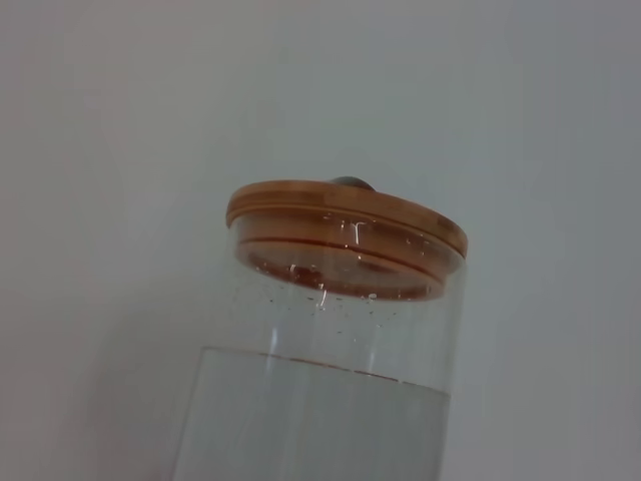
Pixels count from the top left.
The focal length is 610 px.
Input: From where the camera sits, does pixel 263,293 lie nearer than pixel 480,248? True or false?
Output: true
Input: Looking at this photo, what's the depth of pixel 173,328? No need to be exact. Reply in plain English.
Output: It's about 445mm away.
Input: How far is it from pixel 449,159 over to pixel 453,79? No need to be exact. Reply in plain English.
Output: Roughly 72mm.
Input: Which object has the greater depth, pixel 449,159 or pixel 17,324? Reply in plain English.
Output: Pixel 449,159.
